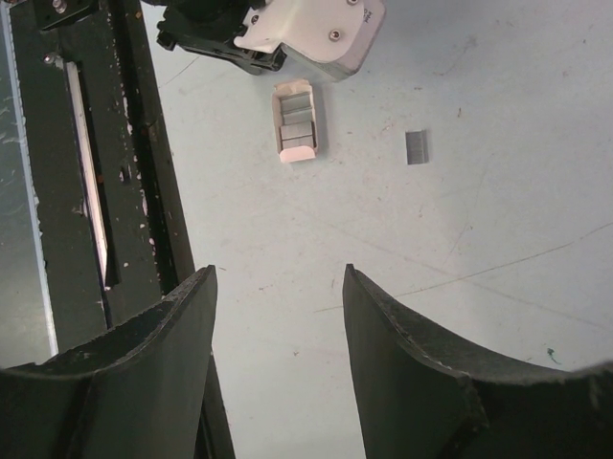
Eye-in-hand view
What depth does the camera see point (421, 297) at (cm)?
31.7 cm.
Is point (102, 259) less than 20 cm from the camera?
No.
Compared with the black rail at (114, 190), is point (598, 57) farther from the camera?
No.
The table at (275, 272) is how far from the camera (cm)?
34.3 cm.
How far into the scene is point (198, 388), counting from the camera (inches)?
4.4 in.
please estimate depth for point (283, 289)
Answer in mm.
340 mm.
